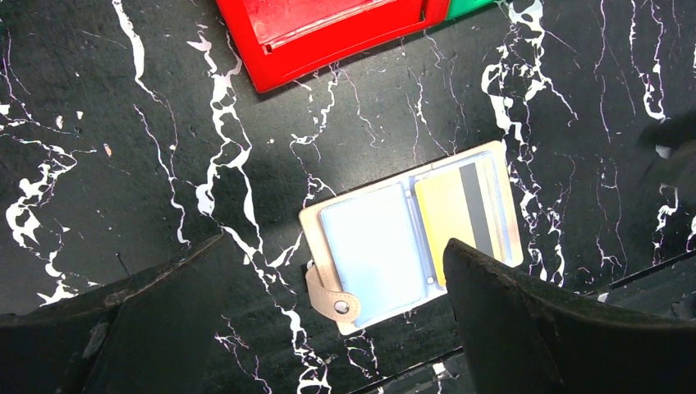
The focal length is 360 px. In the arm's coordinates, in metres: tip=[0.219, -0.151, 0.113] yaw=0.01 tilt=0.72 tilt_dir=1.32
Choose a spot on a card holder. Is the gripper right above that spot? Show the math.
Card holder: at (380, 230)
Spot straight below the gripper: (306, 200)
Offset right in the image: about 0.051 m
Offset up in the image: about -0.024 m
Image right, in the arm's axes = (cos(yaw), sin(yaw)) = (cos(0.01), sin(0.01)) = (1.000, 0.010)
Image up, in the arm's axes = (-sin(yaw), cos(yaw)) = (-0.010, 1.000)
Move = offset right * image right + offset up * image up = 0.051 * (1.000, 0.010) + (-0.024) * (-0.010, 1.000) = (0.051, -0.023) m
Goal = tip + move = (0.219, -0.151) + (0.051, -0.023) = (0.270, -0.174) m
Length of the move = sqrt(0.051^2 + (-0.023)^2) = 0.056 m
Lined up (within 0.02 m)? 0.056 >= 0.02, so no
